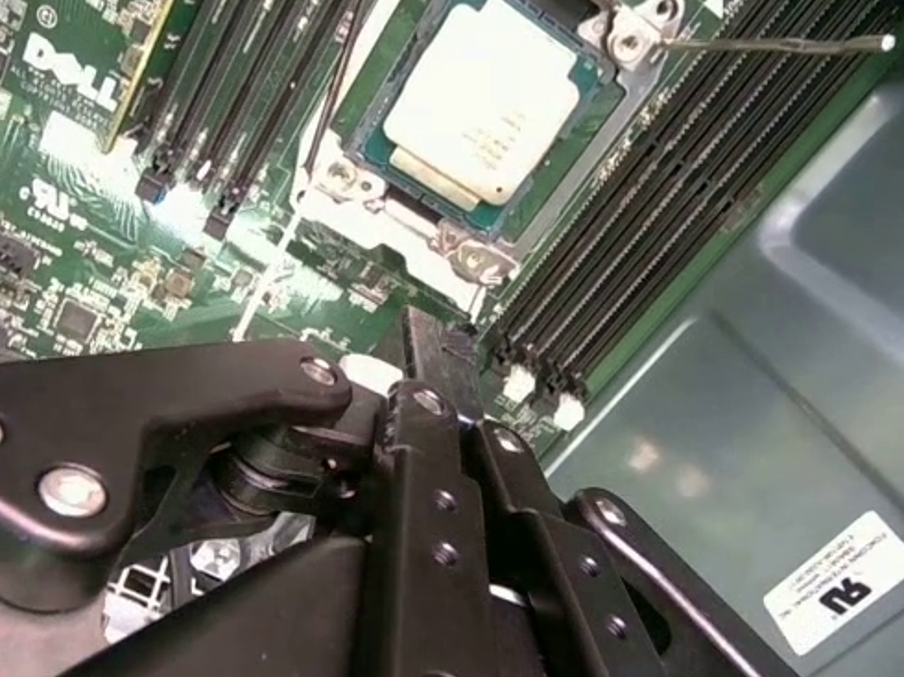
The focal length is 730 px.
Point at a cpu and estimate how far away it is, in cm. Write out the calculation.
Location: (493, 113)
Edge pixels: (420, 61), (552, 142)
Size in pixels = √((552 − 420)² + (142 − 61)²) = 155 px
Physical size ≈ 4.2 cm
Depth = focal length × physical size / size in pixels = 730 × 4.2 / 155 = 19.8 cm
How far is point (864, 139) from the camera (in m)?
0.204
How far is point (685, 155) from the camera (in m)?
0.208
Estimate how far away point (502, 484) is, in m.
0.115
